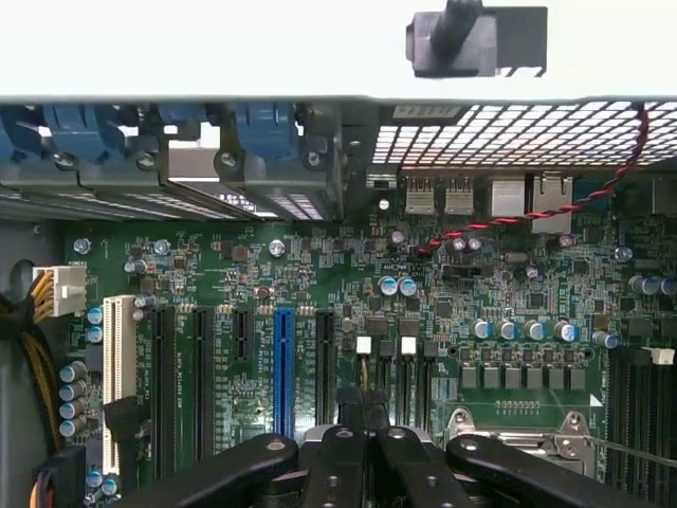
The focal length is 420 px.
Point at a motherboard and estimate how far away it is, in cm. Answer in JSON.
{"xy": [482, 333], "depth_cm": 19.7}
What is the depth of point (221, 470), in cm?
8.3
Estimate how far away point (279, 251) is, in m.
0.21
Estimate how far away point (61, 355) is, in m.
0.21
